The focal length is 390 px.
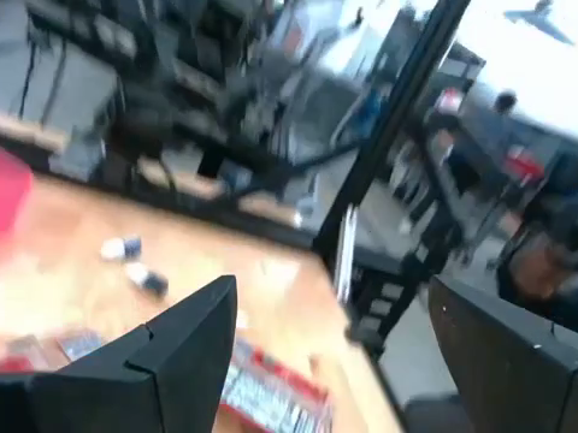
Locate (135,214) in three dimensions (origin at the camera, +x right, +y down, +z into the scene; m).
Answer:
(-0.218, -0.002, 0.557)

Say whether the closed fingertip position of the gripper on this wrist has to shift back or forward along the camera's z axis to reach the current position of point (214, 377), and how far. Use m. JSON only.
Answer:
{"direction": "back", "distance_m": 0.023}

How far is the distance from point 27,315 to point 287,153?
0.59 meters

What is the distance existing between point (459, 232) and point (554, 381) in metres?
0.74

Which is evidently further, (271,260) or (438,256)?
(438,256)

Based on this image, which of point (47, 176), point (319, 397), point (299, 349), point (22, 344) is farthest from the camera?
point (47, 176)

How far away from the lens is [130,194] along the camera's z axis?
575mm

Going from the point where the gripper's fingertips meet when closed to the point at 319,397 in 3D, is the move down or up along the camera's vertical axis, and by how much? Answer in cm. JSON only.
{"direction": "down", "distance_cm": 15.5}

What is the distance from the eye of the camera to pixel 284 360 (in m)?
0.42

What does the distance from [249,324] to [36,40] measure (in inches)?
36.86

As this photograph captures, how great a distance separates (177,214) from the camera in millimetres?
602

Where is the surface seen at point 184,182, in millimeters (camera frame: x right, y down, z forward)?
(-186, -61, 704)

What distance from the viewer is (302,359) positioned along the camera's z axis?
0.44 meters

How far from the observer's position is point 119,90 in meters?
0.54

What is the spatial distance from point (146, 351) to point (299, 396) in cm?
33.2

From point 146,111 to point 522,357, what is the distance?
1.842 ft

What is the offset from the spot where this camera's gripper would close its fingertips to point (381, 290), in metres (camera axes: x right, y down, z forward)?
(0.164, 0.122, 0.632)

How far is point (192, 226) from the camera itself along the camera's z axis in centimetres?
59.6

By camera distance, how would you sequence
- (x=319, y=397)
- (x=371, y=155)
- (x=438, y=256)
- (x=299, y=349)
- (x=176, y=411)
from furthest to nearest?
(x=438, y=256) → (x=371, y=155) → (x=299, y=349) → (x=319, y=397) → (x=176, y=411)

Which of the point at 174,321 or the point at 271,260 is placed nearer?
the point at 174,321

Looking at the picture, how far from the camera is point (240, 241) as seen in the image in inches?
24.51

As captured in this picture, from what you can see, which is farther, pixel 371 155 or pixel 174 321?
pixel 371 155

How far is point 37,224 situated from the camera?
0.45 metres

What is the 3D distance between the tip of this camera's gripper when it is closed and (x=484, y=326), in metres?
0.04

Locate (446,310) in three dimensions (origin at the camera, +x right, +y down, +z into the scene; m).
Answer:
(0.039, 0.023, 0.095)

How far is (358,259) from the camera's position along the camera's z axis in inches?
28.25

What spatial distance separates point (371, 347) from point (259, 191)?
11.14 inches
